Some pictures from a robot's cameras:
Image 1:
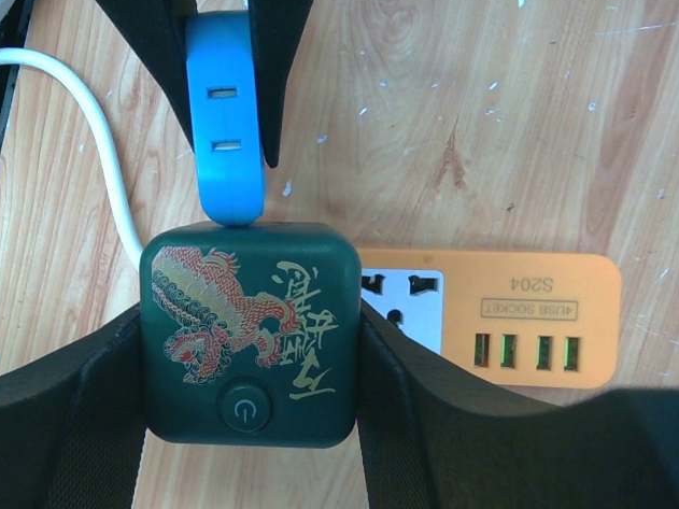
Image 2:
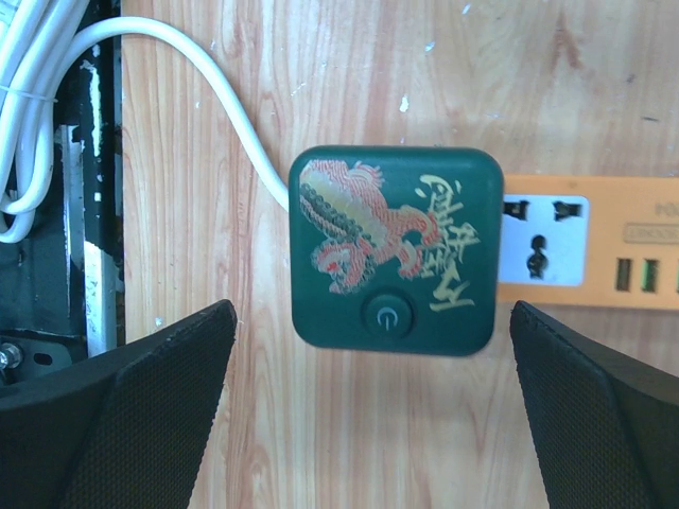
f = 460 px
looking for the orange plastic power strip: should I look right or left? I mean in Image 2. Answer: Right
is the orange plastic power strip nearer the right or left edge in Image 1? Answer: Right
